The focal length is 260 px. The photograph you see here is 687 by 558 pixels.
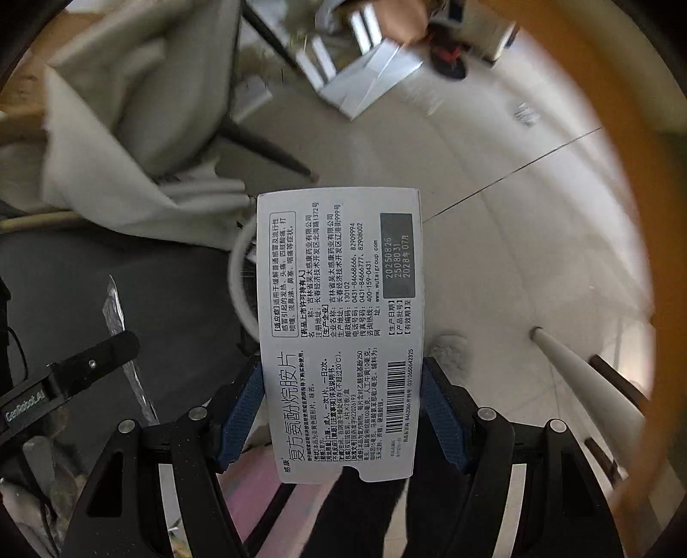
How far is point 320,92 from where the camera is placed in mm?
546

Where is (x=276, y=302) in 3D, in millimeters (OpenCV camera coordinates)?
(-27, 5, 107)

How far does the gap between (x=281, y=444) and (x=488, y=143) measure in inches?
27.76

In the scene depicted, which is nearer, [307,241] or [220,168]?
[307,241]

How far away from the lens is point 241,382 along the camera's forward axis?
0.090 m

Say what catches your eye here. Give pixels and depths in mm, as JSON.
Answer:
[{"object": "trash bin", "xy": [235, 275], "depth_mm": 427}, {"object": "white medicine box", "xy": [339, 309], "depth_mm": 106}]

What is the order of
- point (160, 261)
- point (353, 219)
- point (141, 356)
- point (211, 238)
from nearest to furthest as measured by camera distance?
point (353, 219), point (141, 356), point (160, 261), point (211, 238)

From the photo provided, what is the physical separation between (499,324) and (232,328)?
67.2 centimetres

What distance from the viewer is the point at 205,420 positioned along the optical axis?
6.7 centimetres

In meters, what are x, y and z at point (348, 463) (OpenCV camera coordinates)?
(0.003, 0.083, 0.107)

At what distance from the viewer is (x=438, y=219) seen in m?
0.572

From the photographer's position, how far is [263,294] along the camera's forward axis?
0.352ft

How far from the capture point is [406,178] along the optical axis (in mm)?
572

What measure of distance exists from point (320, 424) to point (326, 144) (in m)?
0.658

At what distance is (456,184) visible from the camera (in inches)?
21.46

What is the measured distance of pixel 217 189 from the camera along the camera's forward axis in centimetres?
49.0

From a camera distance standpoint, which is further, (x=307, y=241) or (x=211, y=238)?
(x=211, y=238)

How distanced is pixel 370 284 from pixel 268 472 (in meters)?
0.729
